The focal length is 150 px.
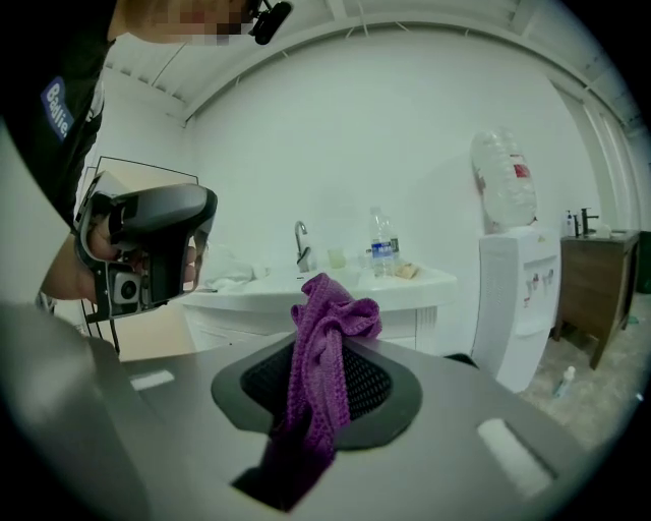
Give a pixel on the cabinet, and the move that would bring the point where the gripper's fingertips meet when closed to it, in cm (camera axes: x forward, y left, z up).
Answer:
(402, 326), offset (21.3, -18.8, -10.7)

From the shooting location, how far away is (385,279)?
42.5 centimetres

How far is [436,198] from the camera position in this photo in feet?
2.108

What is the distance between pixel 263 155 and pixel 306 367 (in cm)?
118.2

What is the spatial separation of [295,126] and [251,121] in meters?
0.450

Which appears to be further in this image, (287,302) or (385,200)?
(385,200)

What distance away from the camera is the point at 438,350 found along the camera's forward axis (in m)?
0.683

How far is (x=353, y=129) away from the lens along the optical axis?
72.0 centimetres

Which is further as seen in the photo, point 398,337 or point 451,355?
point 451,355

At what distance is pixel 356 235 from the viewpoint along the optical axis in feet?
2.542

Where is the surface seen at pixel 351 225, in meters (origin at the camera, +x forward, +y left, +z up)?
(0.778, -0.138, 0.167)

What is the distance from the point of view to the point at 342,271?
2.359 ft

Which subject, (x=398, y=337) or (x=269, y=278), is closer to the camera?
(x=398, y=337)

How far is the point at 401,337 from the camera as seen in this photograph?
1.053 ft

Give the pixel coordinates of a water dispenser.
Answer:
(515, 295)

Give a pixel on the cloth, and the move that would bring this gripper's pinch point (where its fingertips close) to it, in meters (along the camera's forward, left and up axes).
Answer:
(322, 336), offset (-0.016, -0.006, 0.004)

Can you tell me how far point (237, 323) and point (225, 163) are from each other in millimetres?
1226

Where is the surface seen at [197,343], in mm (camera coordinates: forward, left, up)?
(577, 630, -426)

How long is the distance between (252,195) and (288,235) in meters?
0.393

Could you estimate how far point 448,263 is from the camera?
655mm
